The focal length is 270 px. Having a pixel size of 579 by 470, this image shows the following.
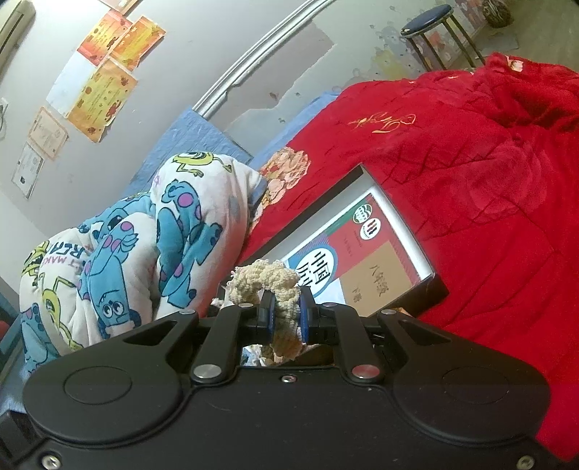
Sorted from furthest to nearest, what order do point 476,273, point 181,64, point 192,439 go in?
1. point 181,64
2. point 476,273
3. point 192,439

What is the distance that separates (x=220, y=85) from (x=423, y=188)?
1112 millimetres

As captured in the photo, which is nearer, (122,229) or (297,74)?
(122,229)

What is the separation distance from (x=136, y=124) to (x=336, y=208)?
1139 millimetres

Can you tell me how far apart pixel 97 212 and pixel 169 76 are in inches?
31.11

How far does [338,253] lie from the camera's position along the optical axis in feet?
1.087

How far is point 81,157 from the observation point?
1040 millimetres

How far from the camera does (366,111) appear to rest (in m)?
0.535

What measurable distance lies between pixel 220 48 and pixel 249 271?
1250mm

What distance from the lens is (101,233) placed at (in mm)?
663

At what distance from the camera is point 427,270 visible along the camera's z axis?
0.716ft

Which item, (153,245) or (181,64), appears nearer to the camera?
(153,245)

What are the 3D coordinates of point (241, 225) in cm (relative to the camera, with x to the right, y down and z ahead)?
(-10.2, -0.5, 59.0)

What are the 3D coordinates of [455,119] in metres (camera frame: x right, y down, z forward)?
(0.210, -0.137, 0.272)

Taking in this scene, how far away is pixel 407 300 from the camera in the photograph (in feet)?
0.621

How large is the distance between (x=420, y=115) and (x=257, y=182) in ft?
1.472

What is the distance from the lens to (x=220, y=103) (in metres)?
1.122

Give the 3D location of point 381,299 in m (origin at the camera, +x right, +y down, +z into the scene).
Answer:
(0.089, 0.069, 0.241)

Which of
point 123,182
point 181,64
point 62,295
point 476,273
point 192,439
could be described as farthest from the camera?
point 123,182

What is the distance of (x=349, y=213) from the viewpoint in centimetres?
35.9

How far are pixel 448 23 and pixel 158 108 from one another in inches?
69.30

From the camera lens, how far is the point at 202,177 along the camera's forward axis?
56.7 centimetres

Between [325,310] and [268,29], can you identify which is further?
[268,29]
